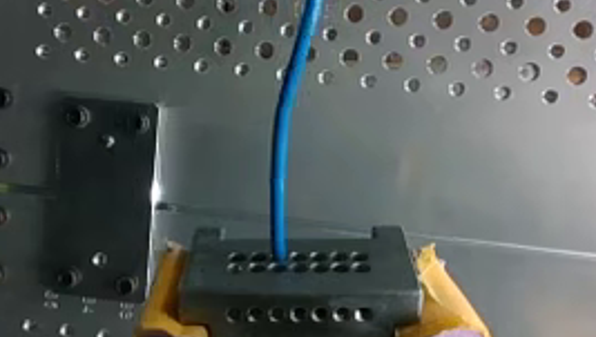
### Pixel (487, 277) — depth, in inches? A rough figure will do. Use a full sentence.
Seen from the camera, pixel (487, 277) lies at a depth of 12in.

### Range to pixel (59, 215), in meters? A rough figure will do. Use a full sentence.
Measured from the camera, pixel (59, 215) is 0.33m away.

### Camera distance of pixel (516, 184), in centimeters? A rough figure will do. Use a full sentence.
In camera coordinates, pixel (516, 184) has a depth of 31cm.

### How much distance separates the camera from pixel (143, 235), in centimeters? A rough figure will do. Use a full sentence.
Relative to the camera, pixel (143, 235) sits at a depth of 33cm.

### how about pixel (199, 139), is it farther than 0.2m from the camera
Yes.

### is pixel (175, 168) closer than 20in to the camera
Yes.

